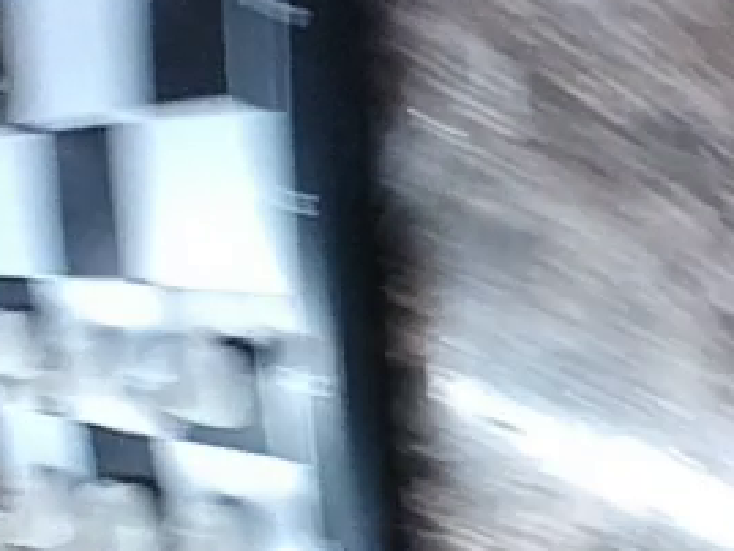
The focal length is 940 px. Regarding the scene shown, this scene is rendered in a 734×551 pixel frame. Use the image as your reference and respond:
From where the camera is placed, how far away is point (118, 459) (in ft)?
0.640

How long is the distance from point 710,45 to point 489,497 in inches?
3.47

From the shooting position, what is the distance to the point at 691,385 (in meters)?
0.141

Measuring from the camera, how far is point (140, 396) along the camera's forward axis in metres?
0.185

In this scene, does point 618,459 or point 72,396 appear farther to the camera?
point 72,396

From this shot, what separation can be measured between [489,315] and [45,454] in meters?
0.116

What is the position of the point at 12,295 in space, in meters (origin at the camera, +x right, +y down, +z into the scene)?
(-0.081, 0.004, 0.205)

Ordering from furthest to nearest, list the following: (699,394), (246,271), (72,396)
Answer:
1. (72,396)
2. (246,271)
3. (699,394)

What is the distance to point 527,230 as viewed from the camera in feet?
0.496

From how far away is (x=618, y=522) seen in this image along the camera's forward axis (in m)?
0.152

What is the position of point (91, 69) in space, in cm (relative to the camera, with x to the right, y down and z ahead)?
(-5.5, -4.0, 17.7)

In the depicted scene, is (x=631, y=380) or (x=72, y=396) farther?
(x=72, y=396)

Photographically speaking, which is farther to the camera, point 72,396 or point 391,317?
point 72,396

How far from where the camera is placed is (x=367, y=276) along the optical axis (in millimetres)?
160

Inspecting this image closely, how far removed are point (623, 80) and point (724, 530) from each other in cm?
7.5

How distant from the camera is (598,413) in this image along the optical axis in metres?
0.150

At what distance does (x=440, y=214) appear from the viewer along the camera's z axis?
0.160 meters

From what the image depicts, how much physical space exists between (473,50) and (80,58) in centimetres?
8.0

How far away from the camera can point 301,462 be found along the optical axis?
0.166 metres

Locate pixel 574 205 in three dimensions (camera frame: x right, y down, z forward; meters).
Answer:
(0.033, -0.011, 0.146)

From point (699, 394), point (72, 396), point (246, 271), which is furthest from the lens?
point (72, 396)

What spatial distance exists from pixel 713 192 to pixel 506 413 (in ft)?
0.175

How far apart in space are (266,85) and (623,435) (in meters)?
0.083
